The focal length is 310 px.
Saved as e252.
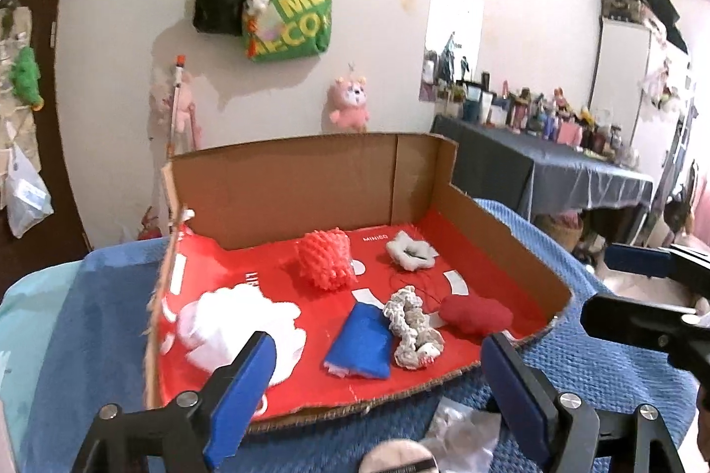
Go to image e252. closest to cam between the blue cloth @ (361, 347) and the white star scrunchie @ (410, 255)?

The blue cloth

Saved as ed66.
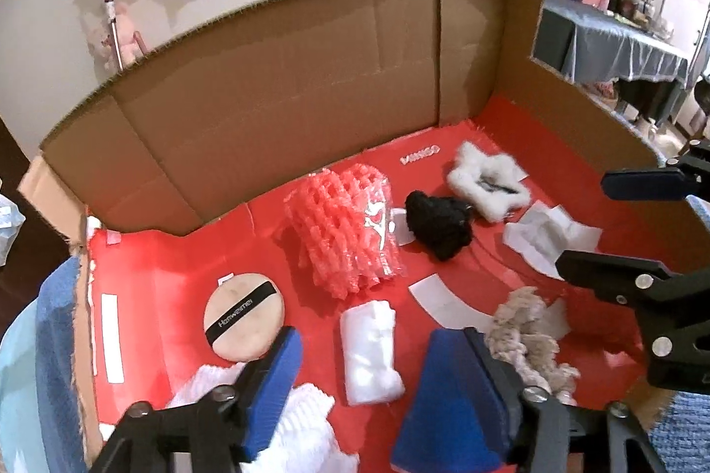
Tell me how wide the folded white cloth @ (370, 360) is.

0.9 in

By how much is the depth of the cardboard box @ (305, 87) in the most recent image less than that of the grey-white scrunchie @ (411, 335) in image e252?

3.3 in

